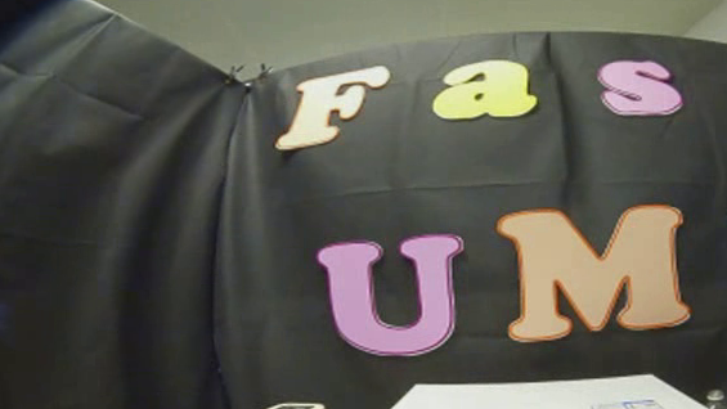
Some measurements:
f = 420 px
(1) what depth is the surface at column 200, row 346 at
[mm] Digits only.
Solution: 884
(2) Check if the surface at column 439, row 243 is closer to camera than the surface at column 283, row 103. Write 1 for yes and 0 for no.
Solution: 1
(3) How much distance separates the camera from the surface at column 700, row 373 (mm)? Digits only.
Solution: 517
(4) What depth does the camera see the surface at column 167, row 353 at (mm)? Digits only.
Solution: 821
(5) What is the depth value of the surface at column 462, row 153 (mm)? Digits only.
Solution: 789
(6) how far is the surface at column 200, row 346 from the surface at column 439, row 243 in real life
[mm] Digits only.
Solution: 628
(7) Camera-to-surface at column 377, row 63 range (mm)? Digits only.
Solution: 921
